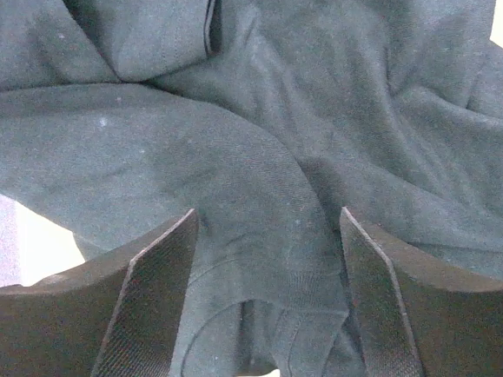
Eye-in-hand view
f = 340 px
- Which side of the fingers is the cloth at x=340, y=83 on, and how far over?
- Right 0.036 meters.
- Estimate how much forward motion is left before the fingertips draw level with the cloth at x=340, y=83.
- ~0.060 meters.
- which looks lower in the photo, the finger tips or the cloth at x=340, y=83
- The finger tips.
